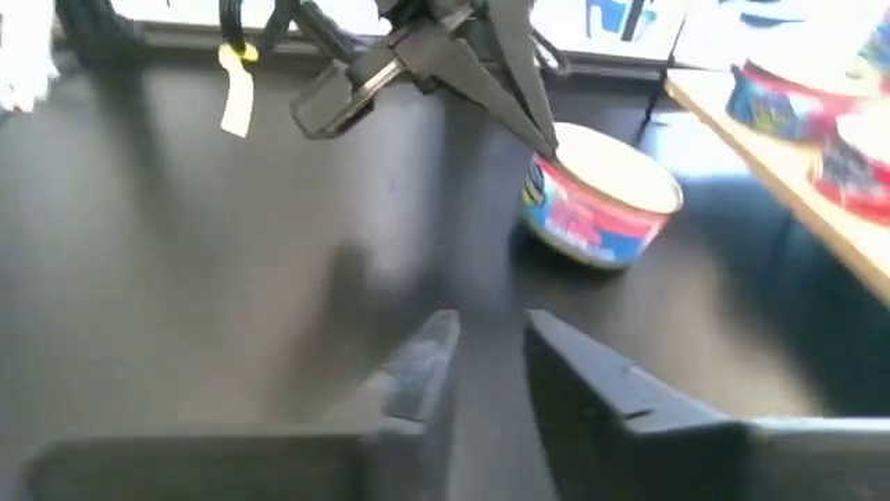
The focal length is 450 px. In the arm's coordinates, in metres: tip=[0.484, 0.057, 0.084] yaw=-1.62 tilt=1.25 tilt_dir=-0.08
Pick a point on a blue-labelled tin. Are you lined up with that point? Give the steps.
Blue-labelled tin: pixel (598, 209)
Spot straight below the gripper: (464, 484)
Offset right in the picture ≈ 0.065 m
Offset up in the picture ≈ 0.115 m
Picture right, in the arm's axes = (cos(yaw), sin(yaw)) = (cos(-1.62), sin(-1.62)) = (-0.049, -0.999)
Picture up, in the arm's axes = (-sin(yaw), cos(yaw)) = (0.999, -0.049)
Move = offset right × picture right + offset up × picture up = 0.065 × (-0.049, -0.999) + 0.115 × (0.999, -0.049) = (0.112, -0.071) m
Target = tip + move = (0.484, 0.057) + (0.112, -0.071) = (0.596, -0.014) m
Length of the move = √(0.112² + (-0.071)²) = 0.133 m
Lined up (within 0.02 m)? 0.133 ≥ 0.02, so no
